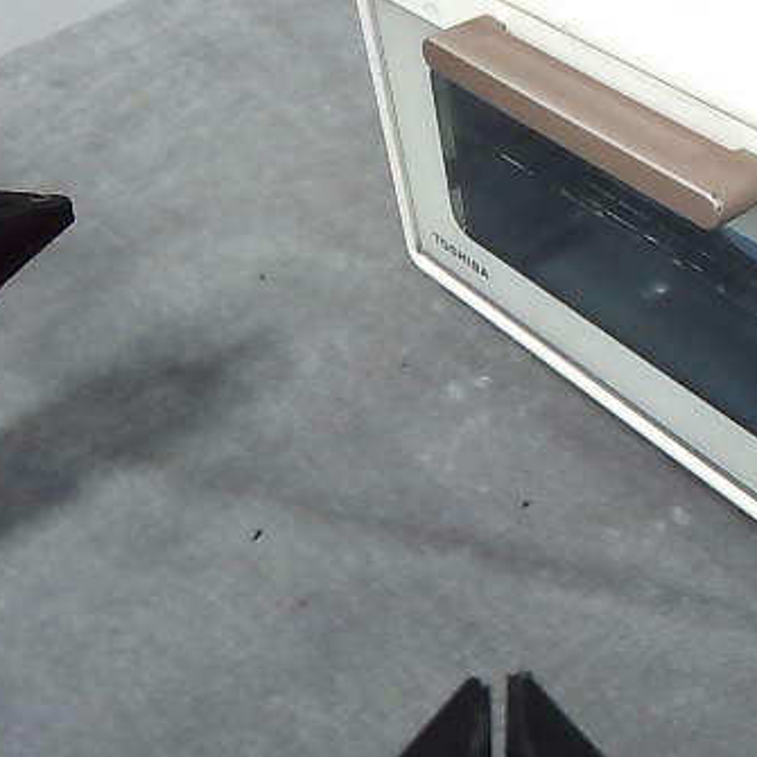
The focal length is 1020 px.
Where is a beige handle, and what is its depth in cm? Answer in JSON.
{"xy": [708, 181], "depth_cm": 29.1}
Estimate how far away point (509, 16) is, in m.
0.356
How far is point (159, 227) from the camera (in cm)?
61.1
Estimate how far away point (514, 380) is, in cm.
51.1
